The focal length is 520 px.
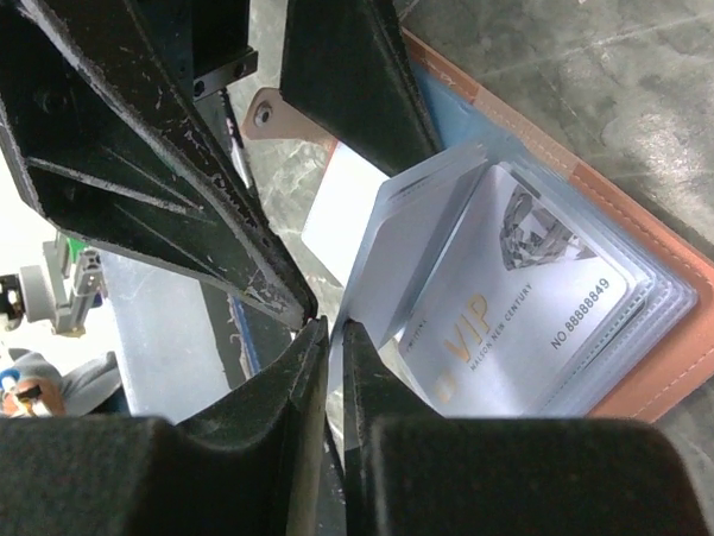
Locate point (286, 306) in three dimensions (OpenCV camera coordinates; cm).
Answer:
(-1.8, 1.0, 13.5)

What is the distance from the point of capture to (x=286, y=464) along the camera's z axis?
7.0cm

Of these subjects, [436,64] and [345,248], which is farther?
[345,248]

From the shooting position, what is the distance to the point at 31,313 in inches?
36.74

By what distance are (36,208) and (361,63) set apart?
106mm

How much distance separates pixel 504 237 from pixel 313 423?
82 millimetres

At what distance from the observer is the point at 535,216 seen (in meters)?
0.14

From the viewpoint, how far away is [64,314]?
946mm

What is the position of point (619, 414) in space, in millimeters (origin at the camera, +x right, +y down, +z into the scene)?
(71, 40, 139)

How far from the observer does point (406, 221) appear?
0.14 metres

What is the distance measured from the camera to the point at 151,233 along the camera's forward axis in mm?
146

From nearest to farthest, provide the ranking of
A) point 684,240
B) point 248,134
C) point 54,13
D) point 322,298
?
point 54,13 → point 684,240 → point 248,134 → point 322,298

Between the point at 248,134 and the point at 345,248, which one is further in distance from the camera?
the point at 345,248

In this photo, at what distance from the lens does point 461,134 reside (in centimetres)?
17.2

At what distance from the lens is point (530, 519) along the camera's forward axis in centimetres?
2.9

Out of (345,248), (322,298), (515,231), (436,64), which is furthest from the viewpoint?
(322,298)

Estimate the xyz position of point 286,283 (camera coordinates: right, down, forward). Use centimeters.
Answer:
(-1.8, 0.4, 12.9)

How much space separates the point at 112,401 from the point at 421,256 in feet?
3.35

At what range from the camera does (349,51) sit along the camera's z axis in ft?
0.55

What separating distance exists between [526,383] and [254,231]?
0.09m

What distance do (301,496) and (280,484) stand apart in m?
0.03

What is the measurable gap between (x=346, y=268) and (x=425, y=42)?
3.99 inches

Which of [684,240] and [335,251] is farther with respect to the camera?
[335,251]
